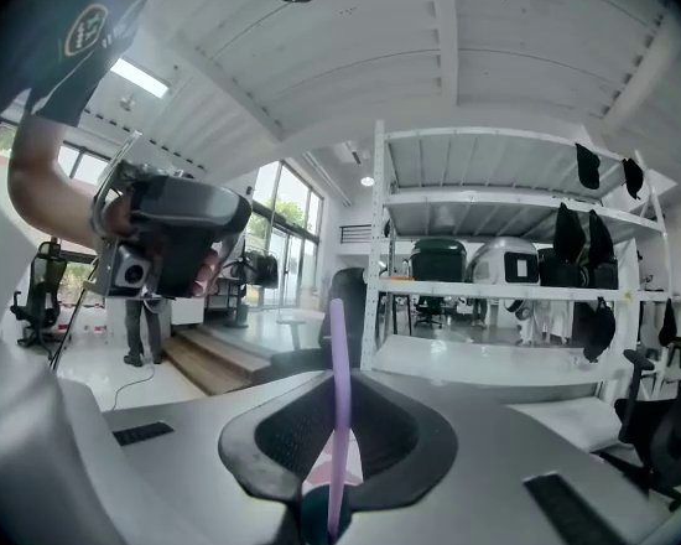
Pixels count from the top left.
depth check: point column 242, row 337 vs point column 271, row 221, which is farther point column 271, row 221
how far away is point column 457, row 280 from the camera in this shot 85 cm
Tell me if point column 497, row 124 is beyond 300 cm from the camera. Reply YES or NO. NO
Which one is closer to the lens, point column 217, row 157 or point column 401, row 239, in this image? point column 401, row 239
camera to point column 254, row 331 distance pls 260 cm
